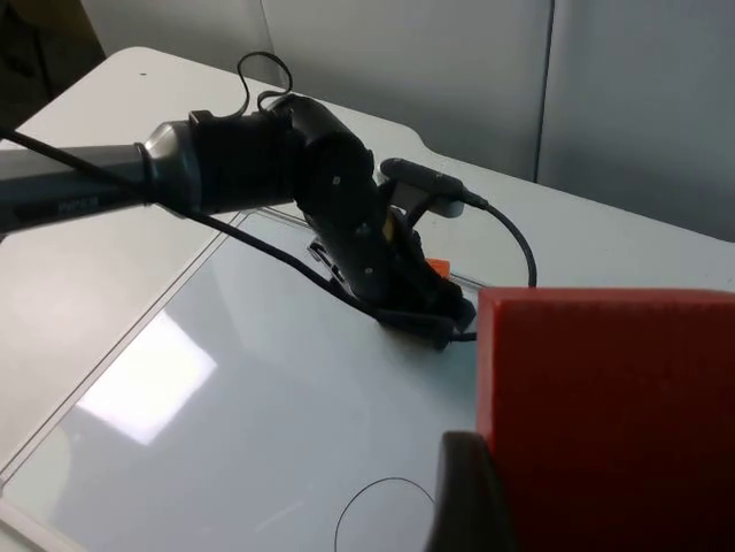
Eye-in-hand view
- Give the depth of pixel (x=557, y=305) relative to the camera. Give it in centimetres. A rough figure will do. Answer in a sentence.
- The distance from the camera to pixel (x=557, y=305) comes out to 10cm.
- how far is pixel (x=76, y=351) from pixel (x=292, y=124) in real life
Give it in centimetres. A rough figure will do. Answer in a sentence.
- The estimated distance from pixel (x=76, y=351) to pixel (x=292, y=124) is 38cm.
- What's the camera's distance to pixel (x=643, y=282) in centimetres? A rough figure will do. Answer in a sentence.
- From the lens, pixel (x=643, y=282) is about 67cm away.
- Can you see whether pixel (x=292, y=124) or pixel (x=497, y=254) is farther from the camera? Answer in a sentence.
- Seen from the camera, of pixel (x=292, y=124) and pixel (x=497, y=254) the further one is pixel (x=497, y=254).
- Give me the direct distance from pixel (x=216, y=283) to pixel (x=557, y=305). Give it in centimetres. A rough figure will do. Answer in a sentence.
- Between pixel (x=216, y=283) and pixel (x=557, y=305), the distance is 64cm.
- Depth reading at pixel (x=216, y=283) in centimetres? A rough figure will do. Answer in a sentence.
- As far as I can tell, pixel (x=216, y=283) is 72cm from the camera.
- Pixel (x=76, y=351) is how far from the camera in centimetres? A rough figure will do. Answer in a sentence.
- The photo places pixel (x=76, y=351) at a depth of 69cm.
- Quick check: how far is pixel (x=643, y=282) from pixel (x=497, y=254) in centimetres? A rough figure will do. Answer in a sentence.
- The estimated distance from pixel (x=497, y=254) to pixel (x=643, y=282) is 14cm.
